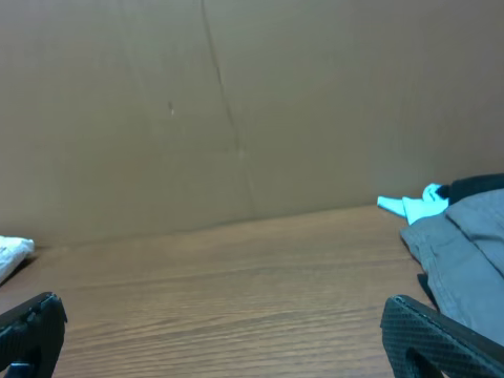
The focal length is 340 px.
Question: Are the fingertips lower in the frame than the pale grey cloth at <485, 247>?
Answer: yes

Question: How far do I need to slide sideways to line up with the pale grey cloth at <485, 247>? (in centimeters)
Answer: 31 right

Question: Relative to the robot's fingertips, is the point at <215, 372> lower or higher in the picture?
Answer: lower

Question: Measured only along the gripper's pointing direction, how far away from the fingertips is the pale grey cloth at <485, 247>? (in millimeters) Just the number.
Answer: 267

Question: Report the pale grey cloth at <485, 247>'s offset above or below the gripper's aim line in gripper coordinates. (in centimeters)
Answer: 16 down

